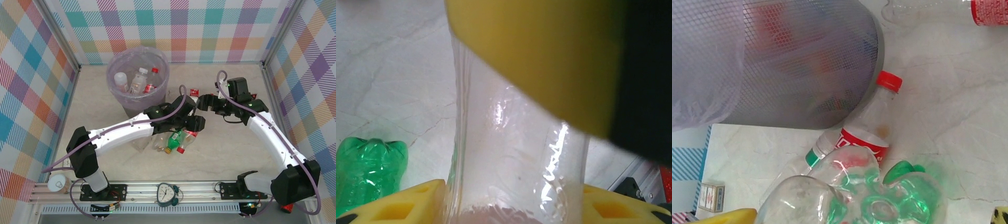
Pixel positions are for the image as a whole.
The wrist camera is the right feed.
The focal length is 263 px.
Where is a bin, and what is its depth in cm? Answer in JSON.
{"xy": [781, 41], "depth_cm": 25.7}
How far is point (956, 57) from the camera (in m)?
0.305
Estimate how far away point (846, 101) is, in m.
0.354
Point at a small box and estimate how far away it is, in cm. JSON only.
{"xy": [711, 196], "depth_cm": 59.1}
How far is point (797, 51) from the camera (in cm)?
27.5
